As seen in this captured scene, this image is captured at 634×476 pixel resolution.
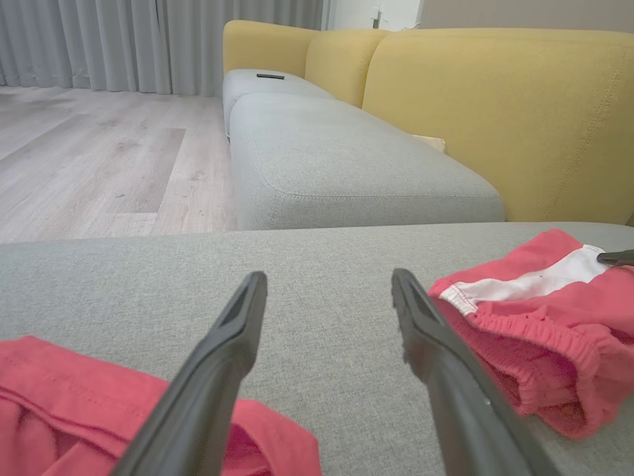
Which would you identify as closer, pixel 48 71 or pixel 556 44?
pixel 556 44

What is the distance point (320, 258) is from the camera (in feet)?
1.056

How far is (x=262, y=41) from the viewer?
2.457 meters

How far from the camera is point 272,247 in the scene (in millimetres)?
337

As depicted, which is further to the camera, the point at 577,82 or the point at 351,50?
the point at 351,50

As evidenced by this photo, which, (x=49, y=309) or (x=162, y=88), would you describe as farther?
(x=162, y=88)

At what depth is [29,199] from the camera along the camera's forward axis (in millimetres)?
1115

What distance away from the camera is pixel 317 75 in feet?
7.242

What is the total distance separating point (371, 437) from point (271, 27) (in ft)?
9.428

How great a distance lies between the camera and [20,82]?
2831 millimetres

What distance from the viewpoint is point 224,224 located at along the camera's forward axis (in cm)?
110.2

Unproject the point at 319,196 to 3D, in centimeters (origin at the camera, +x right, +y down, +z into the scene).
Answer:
(0.5, -7.5, 58.8)

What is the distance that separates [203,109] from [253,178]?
7.742ft

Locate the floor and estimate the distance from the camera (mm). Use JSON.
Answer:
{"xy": [37, 166], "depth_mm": 1365}

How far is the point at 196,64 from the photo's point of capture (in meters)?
3.150

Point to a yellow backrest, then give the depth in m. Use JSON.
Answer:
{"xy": [531, 119], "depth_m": 0.697}

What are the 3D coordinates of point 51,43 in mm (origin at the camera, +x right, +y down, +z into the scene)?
(-2271, -1665, 2761)

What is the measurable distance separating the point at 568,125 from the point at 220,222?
0.979m

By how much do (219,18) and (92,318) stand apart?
11.643 ft
